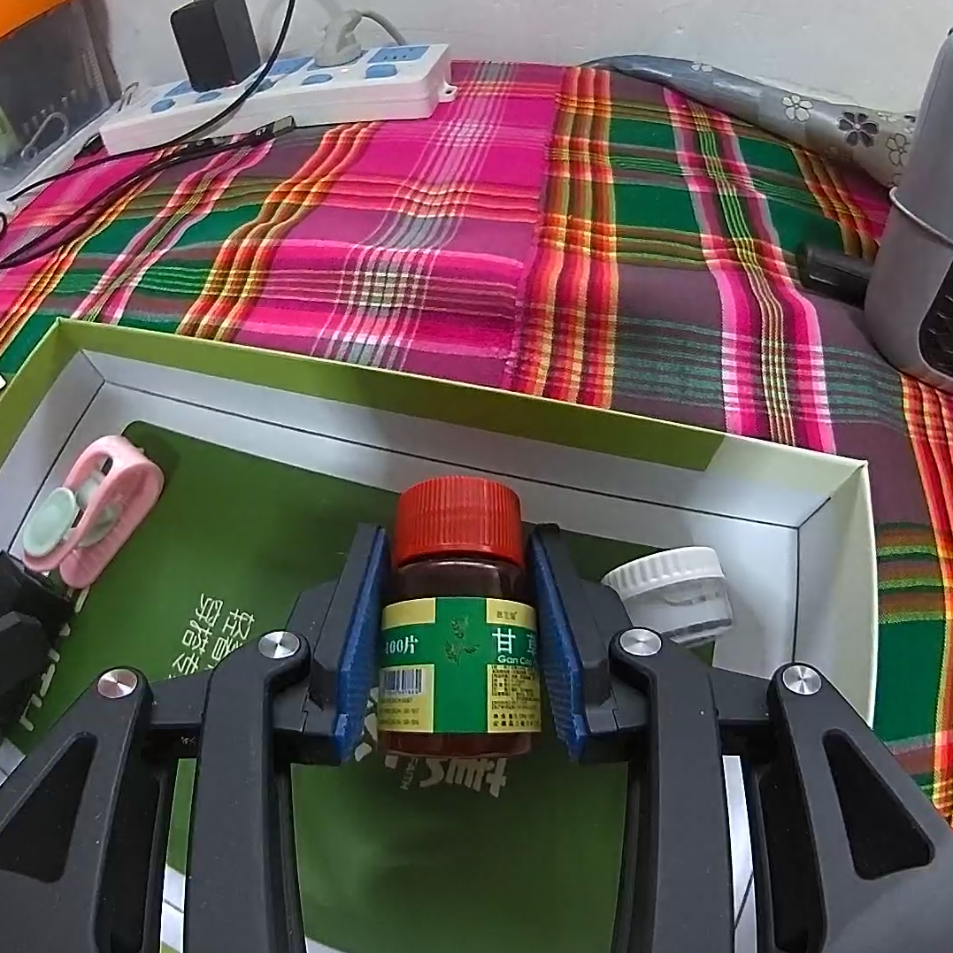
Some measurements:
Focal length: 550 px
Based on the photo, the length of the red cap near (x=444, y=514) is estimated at 2.6 cm.
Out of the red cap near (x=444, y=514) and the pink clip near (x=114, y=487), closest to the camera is the red cap.
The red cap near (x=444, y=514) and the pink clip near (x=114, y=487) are 9.4 cm apart.
